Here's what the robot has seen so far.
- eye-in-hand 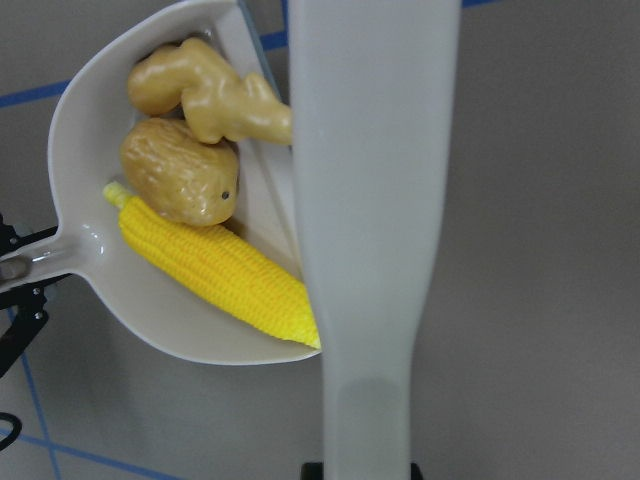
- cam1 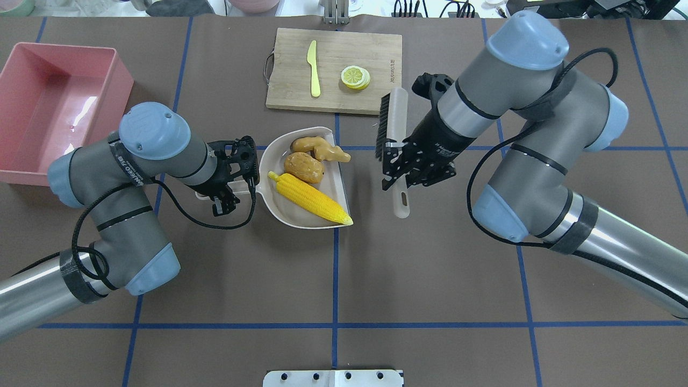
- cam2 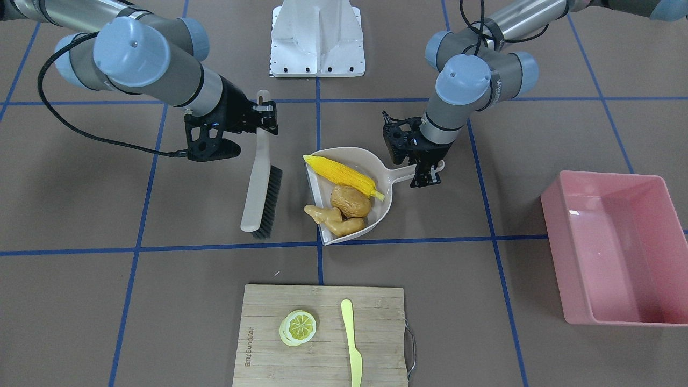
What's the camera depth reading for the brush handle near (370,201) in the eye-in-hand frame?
Roughly 4.0 inches
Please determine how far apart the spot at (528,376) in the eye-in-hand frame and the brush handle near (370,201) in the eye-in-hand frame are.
Roughly 10.1 inches
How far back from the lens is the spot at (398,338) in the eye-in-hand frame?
Roughly 4.4 inches
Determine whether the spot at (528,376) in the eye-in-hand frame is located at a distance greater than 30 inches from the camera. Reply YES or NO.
NO
